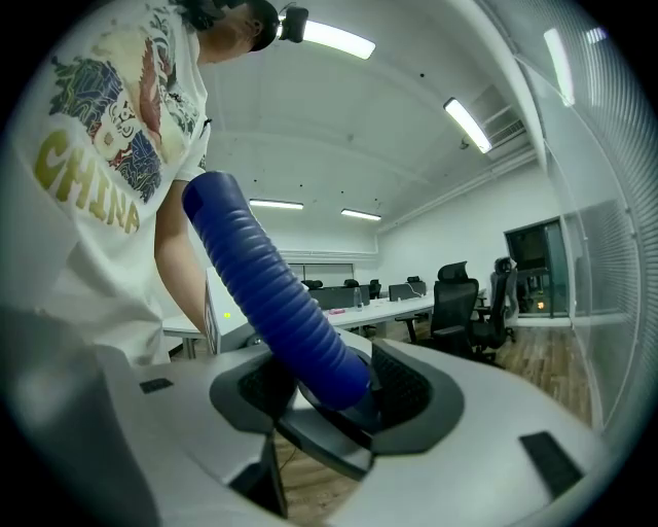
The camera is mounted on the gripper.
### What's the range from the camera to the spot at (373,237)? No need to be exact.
5.8 m, roughly.

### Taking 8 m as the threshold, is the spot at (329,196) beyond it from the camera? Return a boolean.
false

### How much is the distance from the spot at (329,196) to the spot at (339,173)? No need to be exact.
Around 0.9 m.

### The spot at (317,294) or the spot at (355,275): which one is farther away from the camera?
Farther: the spot at (355,275)

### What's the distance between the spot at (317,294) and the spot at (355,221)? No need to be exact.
It's about 4.3 m.

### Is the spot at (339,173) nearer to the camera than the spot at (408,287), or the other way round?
The spot at (408,287), I think.

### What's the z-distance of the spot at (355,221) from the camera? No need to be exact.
Close to 5.5 m.

